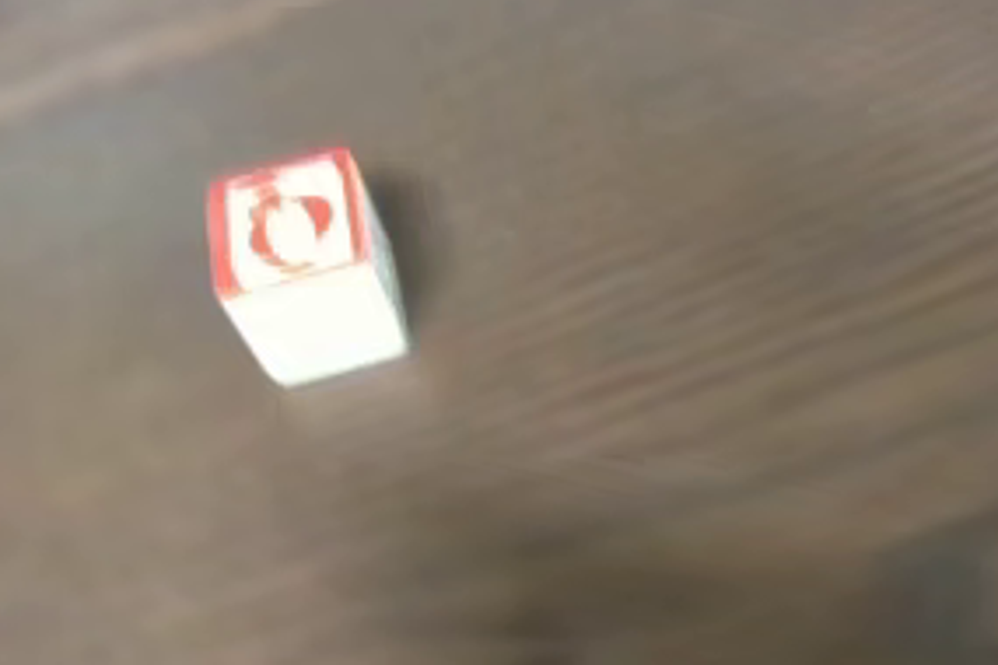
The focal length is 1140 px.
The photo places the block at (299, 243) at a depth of 21.7 centimeters.
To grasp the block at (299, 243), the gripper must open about 3.3 centimeters.
